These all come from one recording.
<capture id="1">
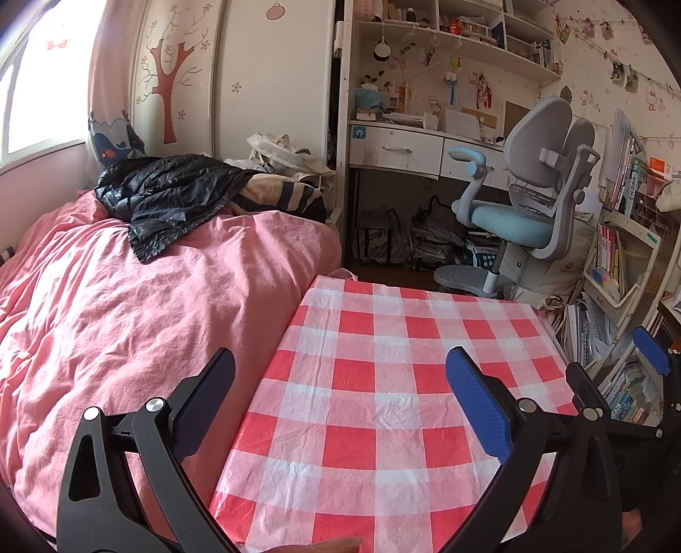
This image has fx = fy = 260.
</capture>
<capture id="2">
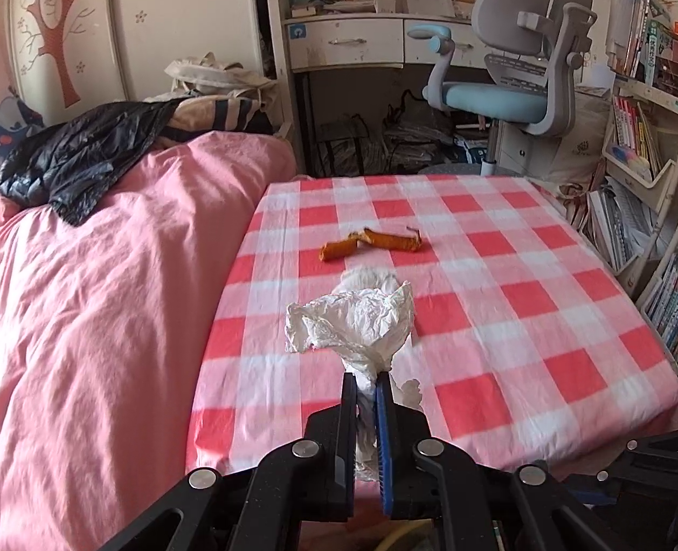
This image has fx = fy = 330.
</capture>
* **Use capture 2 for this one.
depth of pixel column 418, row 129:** 57.9 inches
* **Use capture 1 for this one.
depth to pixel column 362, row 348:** 14.8 inches
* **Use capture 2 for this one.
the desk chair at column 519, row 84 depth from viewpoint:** 26.2 inches
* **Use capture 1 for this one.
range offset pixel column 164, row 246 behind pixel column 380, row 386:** 5.7 inches
